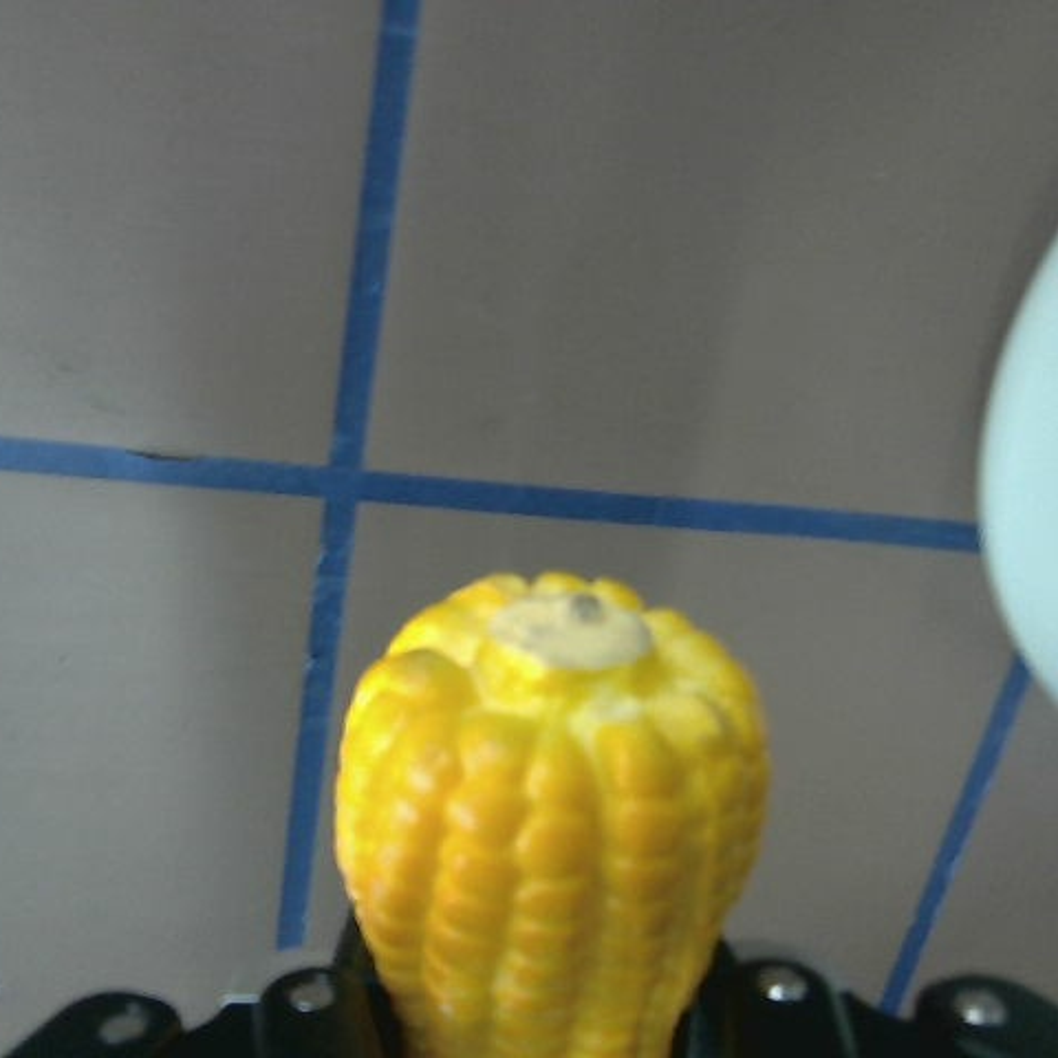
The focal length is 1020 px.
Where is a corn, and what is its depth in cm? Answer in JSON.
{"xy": [554, 759], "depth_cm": 10.2}
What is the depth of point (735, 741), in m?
0.11
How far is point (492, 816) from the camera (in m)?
0.10
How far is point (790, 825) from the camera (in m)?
0.35
